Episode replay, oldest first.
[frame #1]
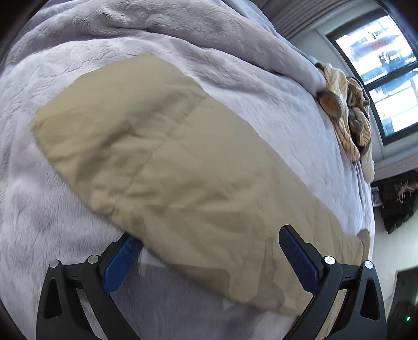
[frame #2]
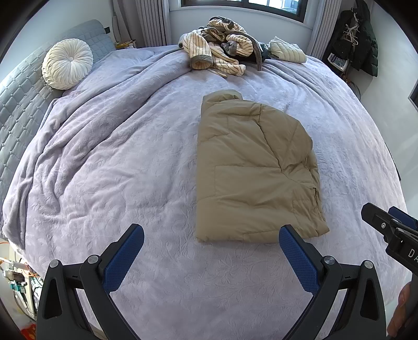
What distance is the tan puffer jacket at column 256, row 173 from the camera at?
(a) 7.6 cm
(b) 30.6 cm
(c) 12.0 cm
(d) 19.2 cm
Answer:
(b) 30.6 cm
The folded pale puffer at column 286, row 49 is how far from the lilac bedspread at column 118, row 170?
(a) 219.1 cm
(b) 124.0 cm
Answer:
(b) 124.0 cm
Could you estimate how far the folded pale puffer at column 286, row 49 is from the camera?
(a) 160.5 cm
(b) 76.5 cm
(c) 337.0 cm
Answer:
(b) 76.5 cm
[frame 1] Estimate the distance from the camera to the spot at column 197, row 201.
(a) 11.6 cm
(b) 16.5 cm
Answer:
(a) 11.6 cm
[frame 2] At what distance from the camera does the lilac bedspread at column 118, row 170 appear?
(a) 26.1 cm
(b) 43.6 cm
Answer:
(b) 43.6 cm
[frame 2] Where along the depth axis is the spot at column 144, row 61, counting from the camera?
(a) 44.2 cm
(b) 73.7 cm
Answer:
(b) 73.7 cm
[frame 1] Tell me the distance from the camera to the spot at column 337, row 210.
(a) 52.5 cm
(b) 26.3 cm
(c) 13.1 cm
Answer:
(b) 26.3 cm
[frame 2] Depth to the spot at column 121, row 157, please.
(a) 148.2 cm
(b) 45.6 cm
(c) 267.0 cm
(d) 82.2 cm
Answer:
(b) 45.6 cm
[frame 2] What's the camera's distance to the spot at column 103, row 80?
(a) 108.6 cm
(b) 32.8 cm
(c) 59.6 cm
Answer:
(c) 59.6 cm
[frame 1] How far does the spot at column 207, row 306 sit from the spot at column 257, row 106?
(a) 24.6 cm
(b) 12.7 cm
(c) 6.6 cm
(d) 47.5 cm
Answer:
(a) 24.6 cm
